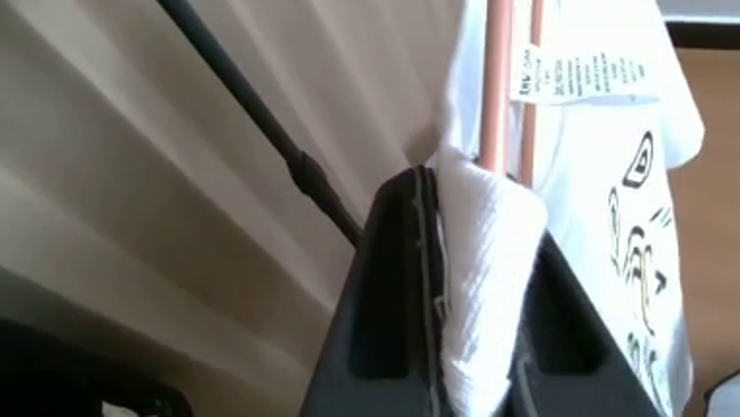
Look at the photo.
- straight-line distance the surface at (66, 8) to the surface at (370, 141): 67.9 cm
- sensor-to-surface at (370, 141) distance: 124.1 cm
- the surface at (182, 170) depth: 80.7 cm
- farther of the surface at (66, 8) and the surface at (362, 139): The surface at (362, 139)
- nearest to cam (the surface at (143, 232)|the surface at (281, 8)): The surface at (143, 232)
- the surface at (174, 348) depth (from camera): 85.1 cm
